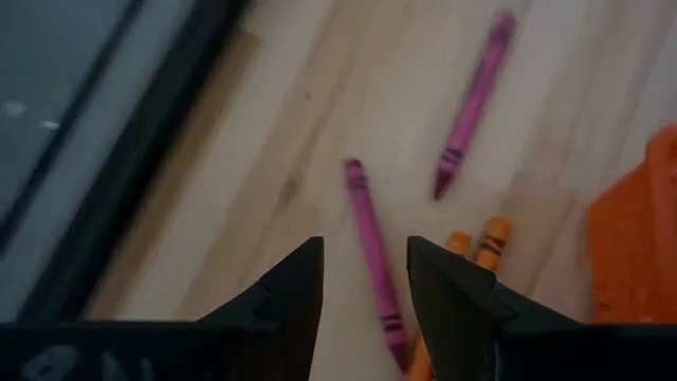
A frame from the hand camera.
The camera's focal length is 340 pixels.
Question: Sideways move to line up with the maroon crayon located at [372, 249], please. Report lengths in meters.
Answer: right by 0.004 m

Question: how far ahead of the gripper tips is the maroon crayon located at [372, 249] along its axis
Report lengths in meters.
Answer: 0.038 m

